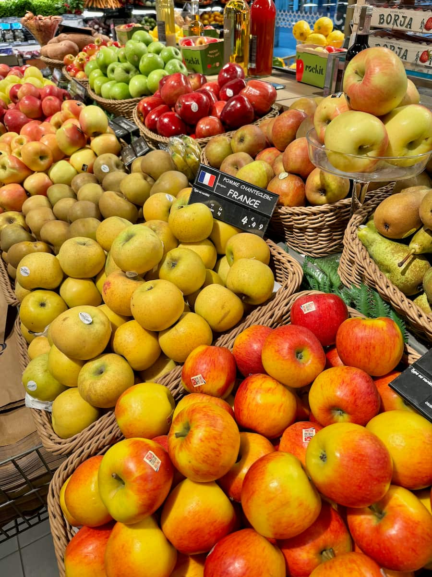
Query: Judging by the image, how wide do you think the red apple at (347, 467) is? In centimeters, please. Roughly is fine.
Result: ~7 centimeters
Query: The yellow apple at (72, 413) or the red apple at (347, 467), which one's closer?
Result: the red apple
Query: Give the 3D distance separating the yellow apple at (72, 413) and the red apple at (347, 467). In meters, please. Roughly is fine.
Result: ~0.32 meters
